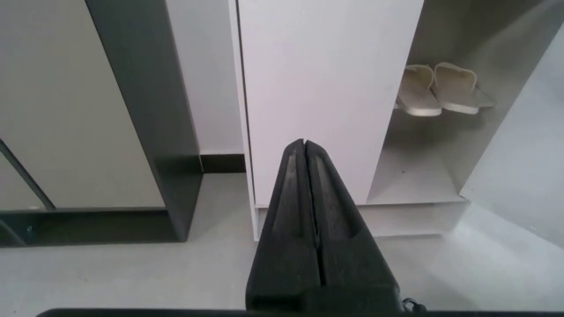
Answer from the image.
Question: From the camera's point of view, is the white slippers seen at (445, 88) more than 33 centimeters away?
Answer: yes

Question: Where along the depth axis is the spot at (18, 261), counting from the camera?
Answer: 67.7 centimeters

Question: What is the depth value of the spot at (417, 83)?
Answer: 57.5 centimeters

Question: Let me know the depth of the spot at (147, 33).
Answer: 51.0 centimeters

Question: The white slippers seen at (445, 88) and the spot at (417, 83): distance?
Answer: 5.2 centimeters

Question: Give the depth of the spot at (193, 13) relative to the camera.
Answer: 61.1 centimeters

